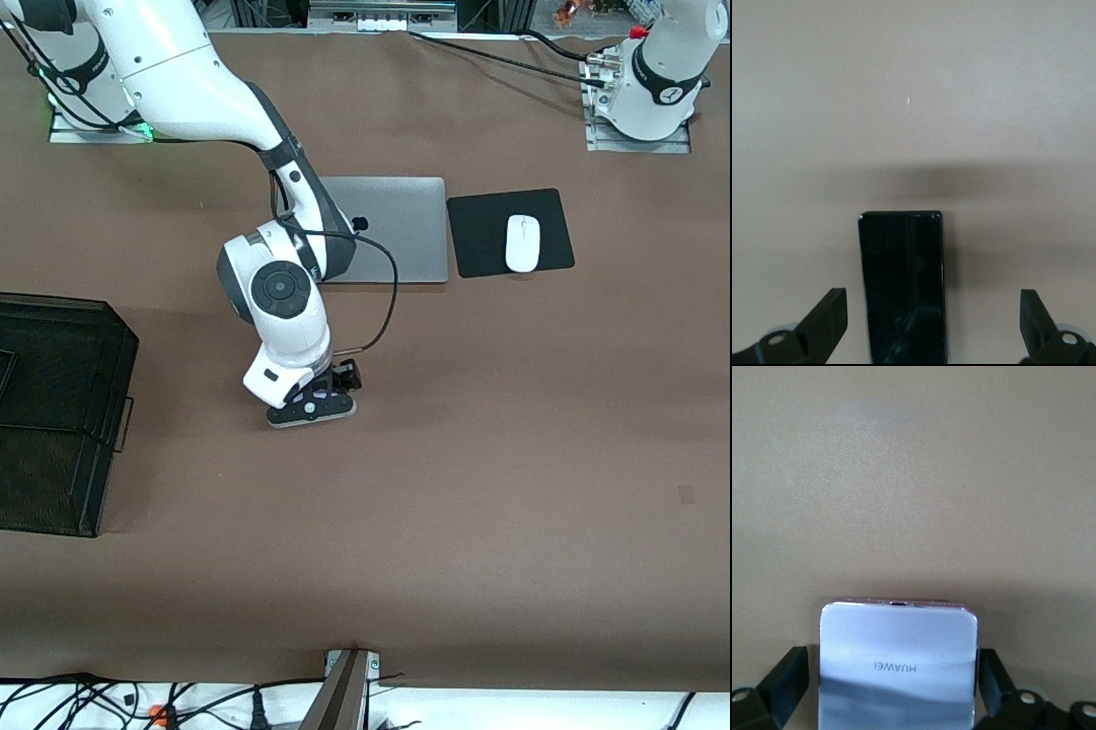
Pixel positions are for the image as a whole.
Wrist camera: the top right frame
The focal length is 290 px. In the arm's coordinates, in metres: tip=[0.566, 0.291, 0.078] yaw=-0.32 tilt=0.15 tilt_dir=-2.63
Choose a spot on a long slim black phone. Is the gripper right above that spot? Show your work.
Long slim black phone: pixel (906, 281)
Where the gripper would land: (951, 237)
Offset right in the picture ≈ -0.036 m
Offset up in the picture ≈ -0.031 m
Picture right, in the arm's axes = (cos(yaw), sin(yaw)) = (cos(-0.32), sin(-0.32)) = (0.949, -0.315)
Picture up, in the arm's axes = (-sin(yaw), cos(yaw)) = (0.315, 0.949)
Move = offset right * picture right + offset up * picture up = -0.036 * (0.949, -0.315) + (-0.031) * (0.315, 0.949) = (-0.044, -0.018) m
Goal = tip + move = (0.566, 0.291) + (-0.044, -0.018) = (0.522, 0.273) m
Distance to move = sqrt((-0.044)^2 + (-0.018)^2) = 0.048 m
Lined up (within 0.02 m)? 0.048 >= 0.02, so no
